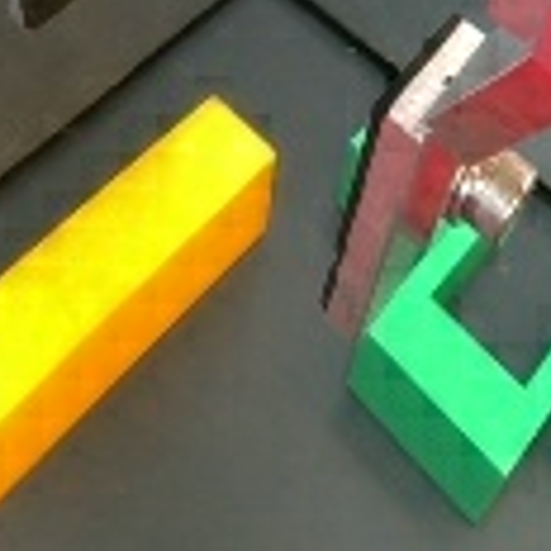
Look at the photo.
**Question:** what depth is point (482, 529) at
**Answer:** 28.6 centimetres

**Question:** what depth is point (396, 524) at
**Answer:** 28.1 centimetres

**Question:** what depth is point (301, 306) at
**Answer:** 32.2 centimetres

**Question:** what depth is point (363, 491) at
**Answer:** 28.5 centimetres

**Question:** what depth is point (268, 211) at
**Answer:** 34.4 centimetres

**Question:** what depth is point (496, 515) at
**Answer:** 29.0 centimetres

